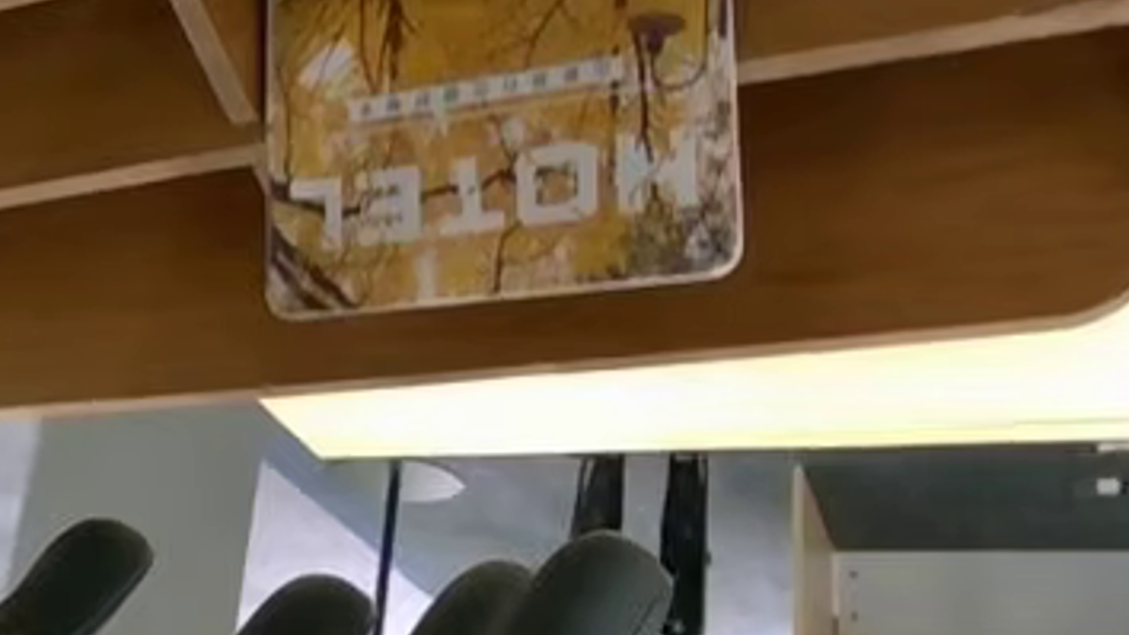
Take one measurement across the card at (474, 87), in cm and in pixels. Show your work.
Physical span ≈ 5.1 cm
Edge pixels: (266, 108), (736, 62)
Span in the image = √((736 - 266)² + (108 - 62)²) = 472 px
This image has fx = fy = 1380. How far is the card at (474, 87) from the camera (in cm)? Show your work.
Distance = focal length × physical span / span in the image = 1380 × 5.1 / 472 = 14.9 cm
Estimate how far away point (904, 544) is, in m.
2.584
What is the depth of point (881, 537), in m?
2.578
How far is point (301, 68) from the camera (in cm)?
15.2
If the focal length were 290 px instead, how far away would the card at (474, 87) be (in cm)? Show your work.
Distance = focal length × physical span / span in the image = 290 × 5.1 / 472 = 3.1 cm
